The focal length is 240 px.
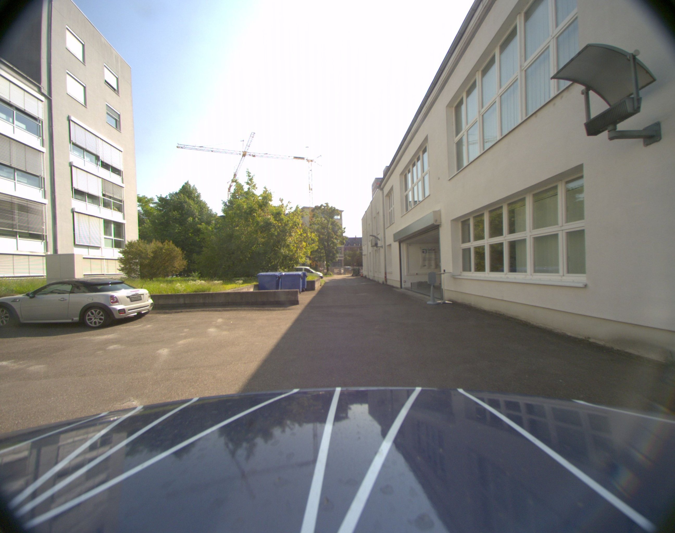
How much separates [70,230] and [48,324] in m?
13.7

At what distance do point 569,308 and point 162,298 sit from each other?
39.3 feet

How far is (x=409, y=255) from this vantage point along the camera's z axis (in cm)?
1603

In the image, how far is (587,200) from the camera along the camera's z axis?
401 centimetres

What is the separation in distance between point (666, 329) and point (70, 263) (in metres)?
16.2

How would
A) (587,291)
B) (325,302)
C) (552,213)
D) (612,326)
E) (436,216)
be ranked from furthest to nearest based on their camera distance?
(325,302) → (436,216) → (552,213) → (587,291) → (612,326)

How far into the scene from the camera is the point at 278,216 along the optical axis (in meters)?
17.7

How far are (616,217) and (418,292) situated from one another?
10950 mm

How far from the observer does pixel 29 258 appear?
43.2ft

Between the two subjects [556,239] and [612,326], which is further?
[556,239]

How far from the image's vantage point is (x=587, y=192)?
3990 mm

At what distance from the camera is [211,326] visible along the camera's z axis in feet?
23.3

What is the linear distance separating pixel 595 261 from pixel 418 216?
344 inches

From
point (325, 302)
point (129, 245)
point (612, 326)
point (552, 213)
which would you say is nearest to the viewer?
point (612, 326)

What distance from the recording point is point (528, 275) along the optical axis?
5.74 meters

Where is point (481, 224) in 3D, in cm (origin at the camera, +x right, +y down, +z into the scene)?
(499, -154, 826)

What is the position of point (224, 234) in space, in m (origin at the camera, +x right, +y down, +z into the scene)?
(-8.59, -2.58, 17.86)

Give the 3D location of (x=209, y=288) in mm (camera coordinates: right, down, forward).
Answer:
(-5297, 804, 9713)

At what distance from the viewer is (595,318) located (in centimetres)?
397

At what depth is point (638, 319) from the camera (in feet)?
11.2

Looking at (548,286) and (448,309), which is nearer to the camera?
(548,286)

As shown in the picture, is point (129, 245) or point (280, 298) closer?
point (280, 298)

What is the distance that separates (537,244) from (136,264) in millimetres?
21641
